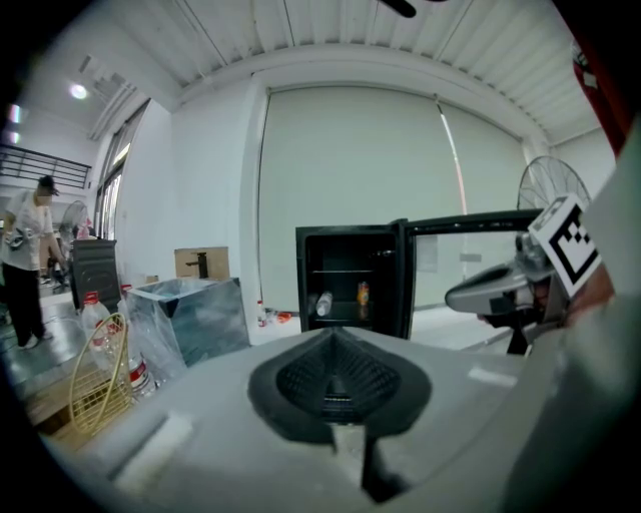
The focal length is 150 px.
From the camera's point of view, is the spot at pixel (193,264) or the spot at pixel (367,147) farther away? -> the spot at pixel (367,147)
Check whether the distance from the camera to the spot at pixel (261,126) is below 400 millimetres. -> no
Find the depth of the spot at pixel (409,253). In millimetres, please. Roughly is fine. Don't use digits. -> four hundred forty-seven millimetres
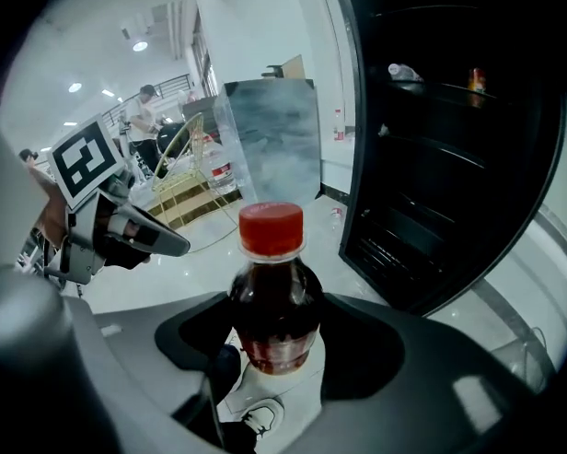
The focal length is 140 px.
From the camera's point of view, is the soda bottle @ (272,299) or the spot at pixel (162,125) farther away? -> the spot at pixel (162,125)
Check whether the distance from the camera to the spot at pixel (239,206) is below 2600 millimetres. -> yes
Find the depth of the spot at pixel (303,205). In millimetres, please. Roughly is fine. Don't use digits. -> nine hundred sixty-three millimetres
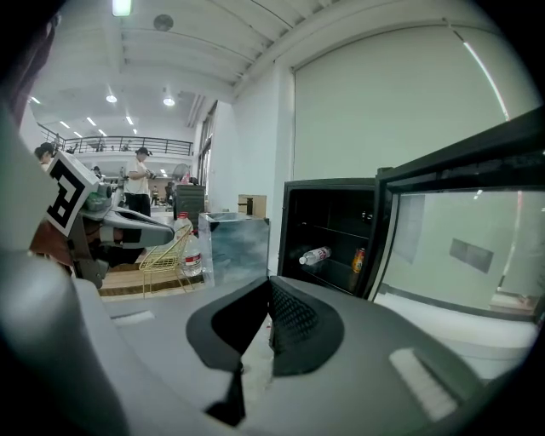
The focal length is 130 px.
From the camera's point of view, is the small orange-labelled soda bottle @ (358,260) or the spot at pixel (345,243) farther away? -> the spot at pixel (345,243)
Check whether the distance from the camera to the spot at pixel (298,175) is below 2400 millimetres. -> yes
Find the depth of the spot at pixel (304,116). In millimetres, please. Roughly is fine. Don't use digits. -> one thousand thirty millimetres
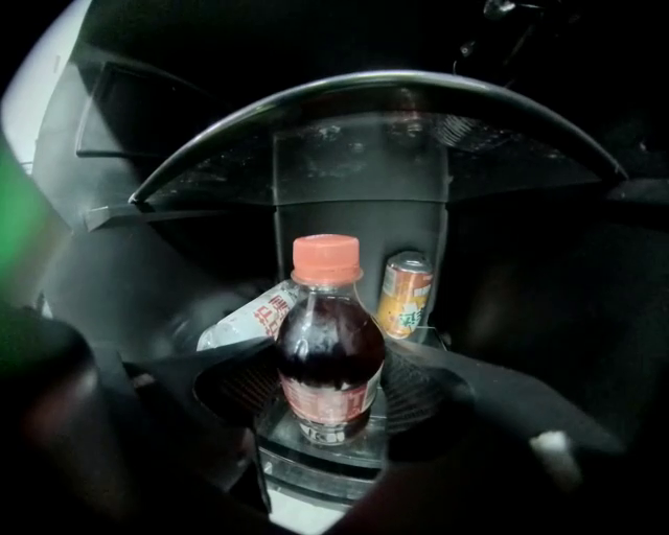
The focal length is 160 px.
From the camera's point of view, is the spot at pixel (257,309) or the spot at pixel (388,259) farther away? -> the spot at pixel (388,259)
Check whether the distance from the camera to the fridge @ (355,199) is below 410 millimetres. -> yes
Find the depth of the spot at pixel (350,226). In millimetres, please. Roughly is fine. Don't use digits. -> two hundred twenty-nine millimetres
